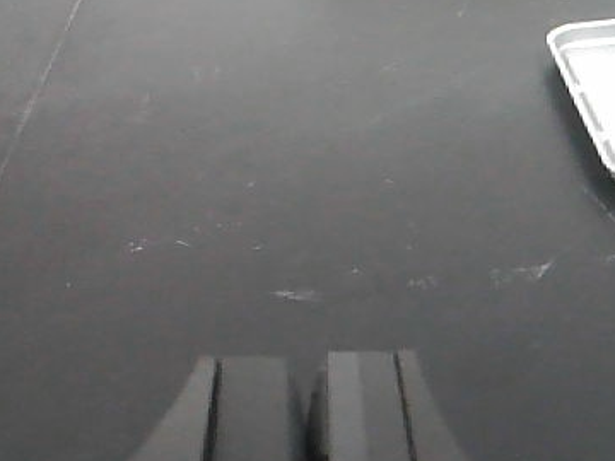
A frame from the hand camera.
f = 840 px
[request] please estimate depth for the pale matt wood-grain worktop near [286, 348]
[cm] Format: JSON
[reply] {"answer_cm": null}
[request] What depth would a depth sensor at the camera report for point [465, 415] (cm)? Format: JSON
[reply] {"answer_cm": 27}
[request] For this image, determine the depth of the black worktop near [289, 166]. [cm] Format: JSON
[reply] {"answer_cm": 40}
